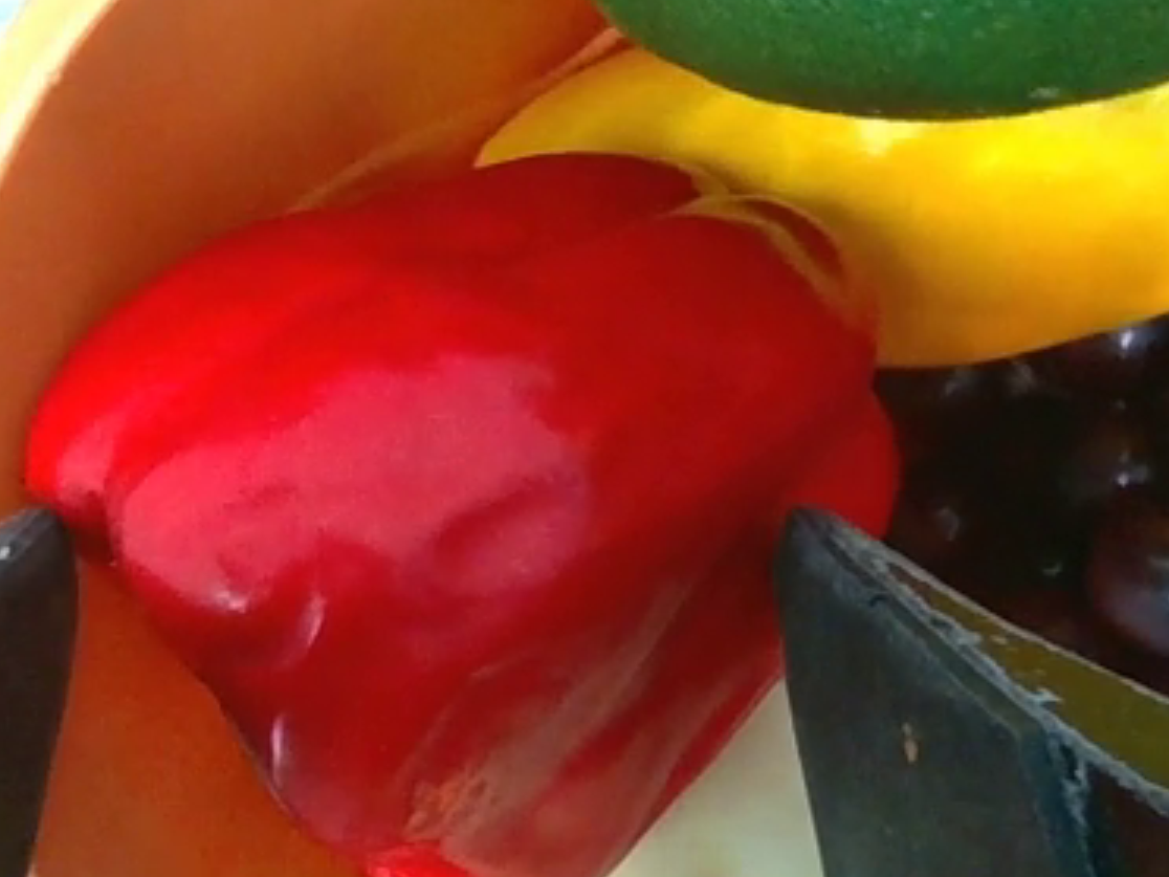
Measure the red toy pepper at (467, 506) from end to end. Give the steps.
Real size ≈ 8.1 cm
Edge pixels: (223, 704), (811, 231)
Size in pixels = √((811 - 223)² + (704 - 231)²) = 755 px
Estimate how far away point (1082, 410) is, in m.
0.192
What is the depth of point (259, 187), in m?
0.173
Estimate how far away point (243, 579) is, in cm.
12.8
